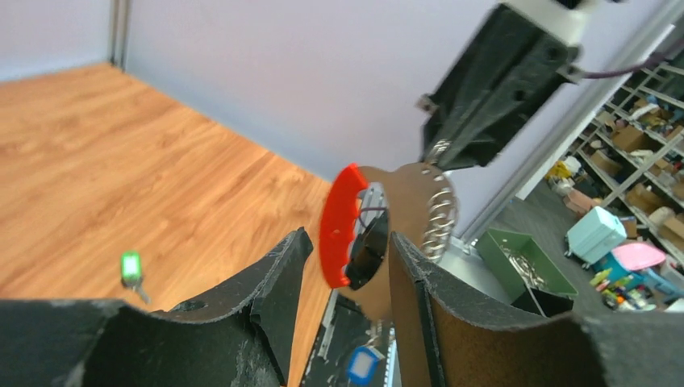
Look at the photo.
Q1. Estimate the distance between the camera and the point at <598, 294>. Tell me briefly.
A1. Maybe 304.0 cm.

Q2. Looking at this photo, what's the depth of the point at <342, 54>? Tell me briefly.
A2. Approximately 77.8 cm.

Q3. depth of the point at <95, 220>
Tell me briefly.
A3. Estimated at 50.7 cm.

